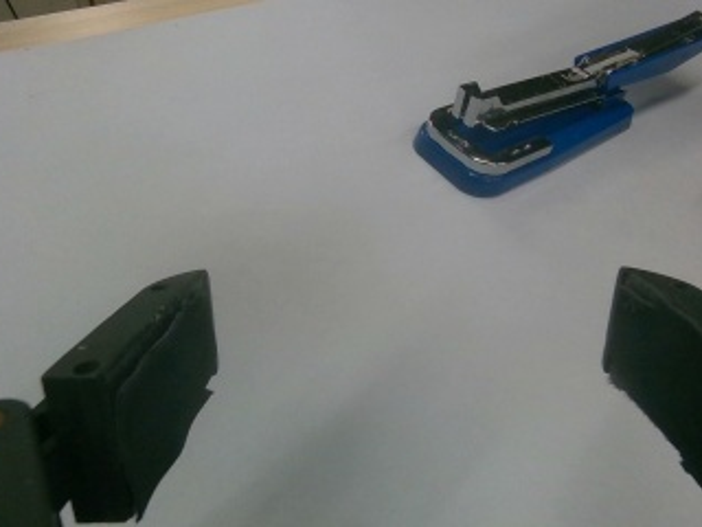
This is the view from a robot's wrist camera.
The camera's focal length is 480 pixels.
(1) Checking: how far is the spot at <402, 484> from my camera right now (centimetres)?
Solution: Its depth is about 14.2cm.
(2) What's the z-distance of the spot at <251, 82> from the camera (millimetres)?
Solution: I'd say 285mm.
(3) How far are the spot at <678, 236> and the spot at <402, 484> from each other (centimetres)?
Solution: Somewhere around 17.9cm.
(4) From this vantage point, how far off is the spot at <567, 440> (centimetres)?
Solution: It's roughly 15.3cm from the lens.
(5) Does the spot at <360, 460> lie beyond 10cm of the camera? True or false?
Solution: True
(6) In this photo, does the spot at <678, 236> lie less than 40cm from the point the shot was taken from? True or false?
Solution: True
